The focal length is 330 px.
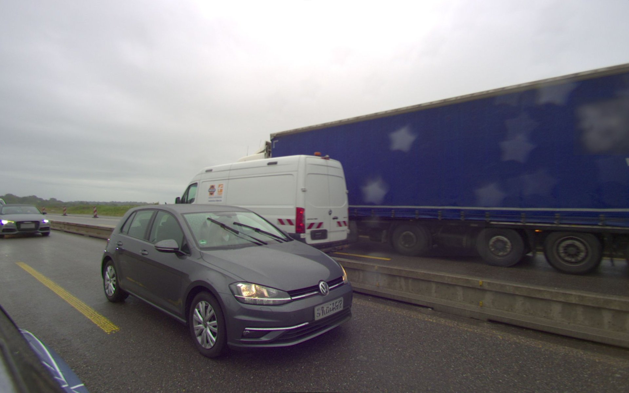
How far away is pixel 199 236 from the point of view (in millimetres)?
5170

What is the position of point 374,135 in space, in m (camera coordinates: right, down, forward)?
(1.89, -1.70, 9.52)

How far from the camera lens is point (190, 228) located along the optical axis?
4.15 meters

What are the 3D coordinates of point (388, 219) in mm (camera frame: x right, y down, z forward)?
(1548, 462, 6406)

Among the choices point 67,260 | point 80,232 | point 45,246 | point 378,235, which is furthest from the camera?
point 80,232

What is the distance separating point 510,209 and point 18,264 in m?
11.6

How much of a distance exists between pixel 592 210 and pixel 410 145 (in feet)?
13.3

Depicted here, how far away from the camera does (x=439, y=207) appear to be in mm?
8330

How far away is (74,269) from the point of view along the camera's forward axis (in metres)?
7.32

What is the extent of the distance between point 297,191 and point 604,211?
6034 mm

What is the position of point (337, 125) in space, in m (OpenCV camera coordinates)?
(0.89, -2.18, 10.54)

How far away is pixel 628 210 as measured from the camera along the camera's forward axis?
6.03 m

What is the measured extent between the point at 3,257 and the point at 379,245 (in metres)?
10.1

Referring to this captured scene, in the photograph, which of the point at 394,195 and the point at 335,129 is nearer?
the point at 394,195

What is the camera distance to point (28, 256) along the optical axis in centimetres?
914

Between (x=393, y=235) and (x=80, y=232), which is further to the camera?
(x=80, y=232)

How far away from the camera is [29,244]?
1180 centimetres

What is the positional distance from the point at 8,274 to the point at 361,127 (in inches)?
359

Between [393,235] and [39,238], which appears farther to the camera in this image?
[39,238]

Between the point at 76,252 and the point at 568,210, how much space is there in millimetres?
12824

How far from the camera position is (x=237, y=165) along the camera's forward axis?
909 centimetres

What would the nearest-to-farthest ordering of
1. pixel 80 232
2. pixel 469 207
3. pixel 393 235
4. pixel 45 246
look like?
pixel 393 235
pixel 469 207
pixel 45 246
pixel 80 232

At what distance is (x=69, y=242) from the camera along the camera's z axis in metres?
12.8
